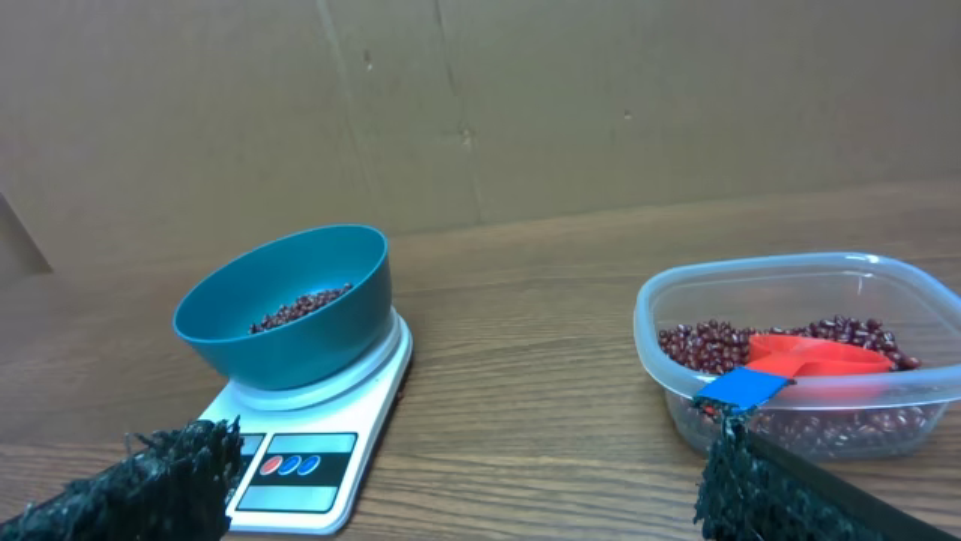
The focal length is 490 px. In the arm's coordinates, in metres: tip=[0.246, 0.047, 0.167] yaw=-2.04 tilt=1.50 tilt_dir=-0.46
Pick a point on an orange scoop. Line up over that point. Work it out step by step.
Orange scoop: pixel (786, 355)
Going straight down, the gripper lands: below the image
Error right in the image ≈ 0.142 m
Error up in the image ≈ 0.137 m
Image right, in the arm's axes = (cos(yaw), sin(yaw)) = (cos(-2.04), sin(-2.04)) = (-0.452, -0.892)
Image up, in the arm's axes = (-sin(yaw), cos(yaw)) = (0.892, -0.452)
Move = error right × image right + error up × image up = 0.142 × (-0.452, -0.892) + 0.137 × (0.892, -0.452) = (0.058, -0.189) m
Target = tip + move = (0.246, 0.047) + (0.058, -0.189) = (0.304, -0.142) m
Distance to move = √(0.058² + (-0.189)²) = 0.198 m
Lined up to begin with (within 0.02 m)? 0.198 ≥ 0.02, so no
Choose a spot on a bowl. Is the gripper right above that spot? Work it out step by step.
Bowl: pixel (286, 358)
Going straight down, the gripper lands: below the image
Error right in the image ≈ -0.152 m
Error up in the image ≈ 0.189 m
Image right, in the arm's axes = (cos(yaw), sin(yaw)) = (cos(-2.04), sin(-2.04)) = (-0.452, -0.892)
Image up, in the arm's axes = (-sin(yaw), cos(yaw)) = (0.892, -0.452)
Move = error right × image right + error up × image up = -0.152 × (-0.452, -0.892) + 0.189 × (0.892, -0.452) = (0.237, 0.050) m
Target = tip + move = (0.246, 0.047) + (0.237, 0.050) = (0.483, 0.097) m
Distance to move = √(0.237² + 0.050²) = 0.242 m
Lined up (within 0.02 m)? 0.242 ≥ 0.02, so no
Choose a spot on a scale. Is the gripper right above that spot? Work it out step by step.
Scale: pixel (311, 427)
Going straight down, the gripper lands: below the image
Error right in the image ≈ -0.151 m
Error up in the image ≈ 0.178 m
Image right, in the arm's axes = (cos(yaw), sin(yaw)) = (cos(-2.04), sin(-2.04)) = (-0.452, -0.892)
Image up, in the arm's axes = (-sin(yaw), cos(yaw)) = (0.892, -0.452)
Move = error right × image right + error up × image up = -0.151 × (-0.452, -0.892) + 0.178 × (0.892, -0.452) = (0.227, 0.054) m
Target = tip + move = (0.246, 0.047) + (0.227, 0.054) = (0.473, 0.101) m
Distance to move = √(0.227² + 0.054²) = 0.233 m
Lined up (within 0.02 m)? 0.233 ≥ 0.02, so no
